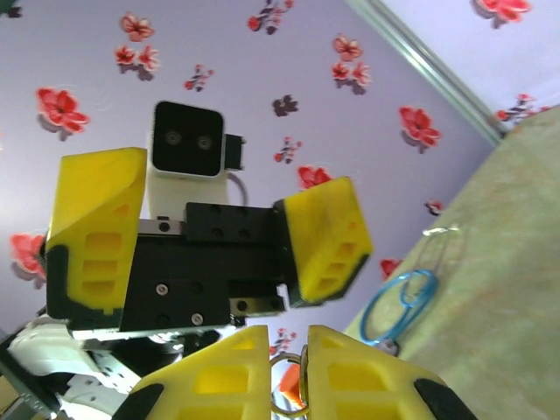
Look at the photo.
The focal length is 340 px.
nearer of the spot at (x=154, y=318) and the spot at (x=394, y=248): the spot at (x=154, y=318)
depth to the spot at (x=293, y=249): 17.9 centimeters
the spot at (x=118, y=316) distance to camera: 12.9 centimeters
greater camera distance (the spot at (x=112, y=243), the spot at (x=284, y=33)): the spot at (x=284, y=33)
the spot at (x=436, y=209) depth value: 78.2 centimeters
